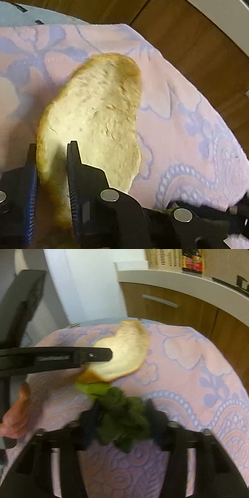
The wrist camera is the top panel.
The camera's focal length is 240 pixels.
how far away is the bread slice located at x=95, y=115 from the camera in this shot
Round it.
About 14 centimeters.
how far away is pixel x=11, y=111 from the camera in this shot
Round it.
About 12 centimeters.
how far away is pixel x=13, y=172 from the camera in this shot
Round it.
About 9 centimeters.
